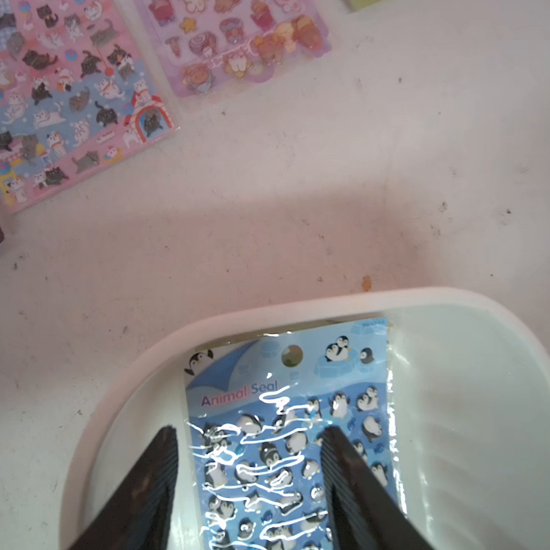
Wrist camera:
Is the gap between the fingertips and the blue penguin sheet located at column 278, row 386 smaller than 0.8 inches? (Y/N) N.
